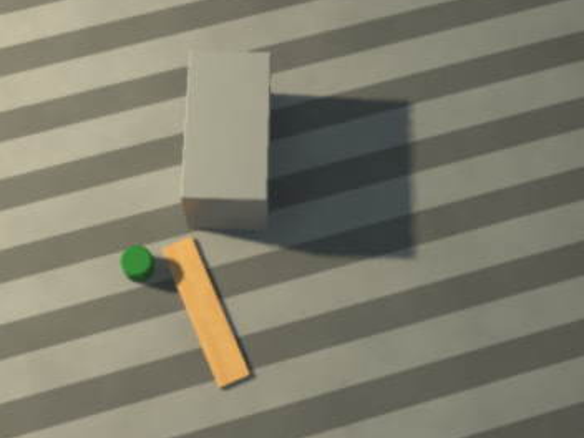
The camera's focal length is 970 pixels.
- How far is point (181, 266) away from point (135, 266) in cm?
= 3.6
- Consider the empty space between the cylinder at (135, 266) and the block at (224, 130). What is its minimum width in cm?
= 3.5
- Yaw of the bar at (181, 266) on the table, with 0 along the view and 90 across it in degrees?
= 28
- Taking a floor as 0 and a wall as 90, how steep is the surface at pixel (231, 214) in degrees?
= 90
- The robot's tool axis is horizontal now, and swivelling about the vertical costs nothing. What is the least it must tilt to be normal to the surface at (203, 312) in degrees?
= 90
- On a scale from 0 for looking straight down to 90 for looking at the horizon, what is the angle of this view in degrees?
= 18
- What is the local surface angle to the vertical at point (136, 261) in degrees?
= 90
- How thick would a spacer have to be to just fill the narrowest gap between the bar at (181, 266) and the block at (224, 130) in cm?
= 0.8
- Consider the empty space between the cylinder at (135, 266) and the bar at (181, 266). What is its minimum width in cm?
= 0.8
